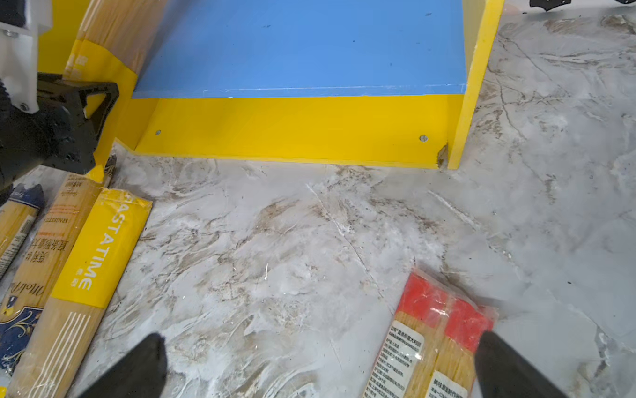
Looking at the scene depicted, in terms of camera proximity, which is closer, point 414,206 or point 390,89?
point 390,89

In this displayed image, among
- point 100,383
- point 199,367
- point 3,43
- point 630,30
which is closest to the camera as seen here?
point 100,383

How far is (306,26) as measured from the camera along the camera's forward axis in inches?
13.69

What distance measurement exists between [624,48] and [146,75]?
0.621m

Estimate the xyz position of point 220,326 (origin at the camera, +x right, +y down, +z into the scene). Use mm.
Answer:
(-114, 138, 384)

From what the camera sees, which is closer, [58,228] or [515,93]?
[515,93]

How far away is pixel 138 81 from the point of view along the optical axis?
37.8 centimetres

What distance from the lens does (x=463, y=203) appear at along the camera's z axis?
0.372m

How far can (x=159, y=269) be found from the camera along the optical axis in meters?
0.433

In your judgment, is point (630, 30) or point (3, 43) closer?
point (3, 43)

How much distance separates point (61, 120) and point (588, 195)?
52.0cm

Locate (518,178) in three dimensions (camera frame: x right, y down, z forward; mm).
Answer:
(237, -24, 369)

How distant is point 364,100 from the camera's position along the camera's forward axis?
0.451 metres

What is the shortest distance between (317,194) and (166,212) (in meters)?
0.227

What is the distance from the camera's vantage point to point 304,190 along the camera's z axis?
429 mm

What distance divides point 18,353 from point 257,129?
1.300 ft

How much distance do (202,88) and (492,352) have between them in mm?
347

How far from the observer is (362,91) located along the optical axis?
29.9 centimetres

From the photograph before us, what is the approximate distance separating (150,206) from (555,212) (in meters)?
0.524

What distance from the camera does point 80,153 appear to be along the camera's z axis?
276 mm

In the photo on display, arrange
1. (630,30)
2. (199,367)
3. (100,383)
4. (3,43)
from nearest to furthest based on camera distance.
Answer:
(100,383)
(3,43)
(199,367)
(630,30)

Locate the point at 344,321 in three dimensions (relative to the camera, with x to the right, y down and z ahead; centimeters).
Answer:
(2.9, 12.3, 35.5)

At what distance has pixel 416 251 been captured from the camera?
14.35 inches
